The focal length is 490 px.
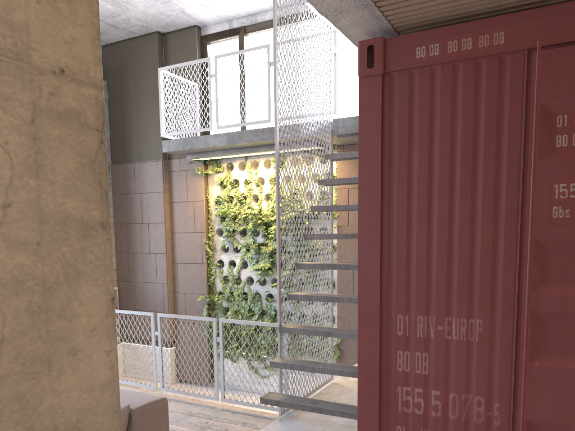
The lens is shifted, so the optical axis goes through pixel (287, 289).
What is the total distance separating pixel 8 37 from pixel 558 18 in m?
2.94

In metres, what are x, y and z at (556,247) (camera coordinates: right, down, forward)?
(1.59, -0.25, 2.90)

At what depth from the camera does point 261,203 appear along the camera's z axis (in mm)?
7510

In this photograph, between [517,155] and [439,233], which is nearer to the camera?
[517,155]

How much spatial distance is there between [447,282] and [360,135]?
1156 millimetres

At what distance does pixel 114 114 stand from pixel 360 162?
6.43 meters

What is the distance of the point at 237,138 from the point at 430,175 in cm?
379

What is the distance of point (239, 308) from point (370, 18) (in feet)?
17.6

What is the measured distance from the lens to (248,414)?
527cm

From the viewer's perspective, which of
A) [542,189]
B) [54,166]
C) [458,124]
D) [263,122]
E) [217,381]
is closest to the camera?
[54,166]

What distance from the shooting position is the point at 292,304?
4981mm

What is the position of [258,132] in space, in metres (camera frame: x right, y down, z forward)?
(-0.38, -2.01, 6.28)

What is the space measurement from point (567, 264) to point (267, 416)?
331cm

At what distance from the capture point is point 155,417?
133 inches

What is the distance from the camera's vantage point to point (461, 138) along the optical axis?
310 centimetres

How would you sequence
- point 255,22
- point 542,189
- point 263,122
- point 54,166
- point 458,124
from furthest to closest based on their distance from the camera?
point 255,22, point 263,122, point 458,124, point 542,189, point 54,166

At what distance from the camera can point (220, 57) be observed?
6414 mm

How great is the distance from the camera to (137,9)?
23.1 feet

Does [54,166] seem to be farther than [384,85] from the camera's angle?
No

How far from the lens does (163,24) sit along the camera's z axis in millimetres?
7547

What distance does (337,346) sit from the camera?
6980 mm

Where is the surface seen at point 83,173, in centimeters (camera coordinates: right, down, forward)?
(-47, -27, 114)

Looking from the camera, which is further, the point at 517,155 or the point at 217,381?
the point at 217,381
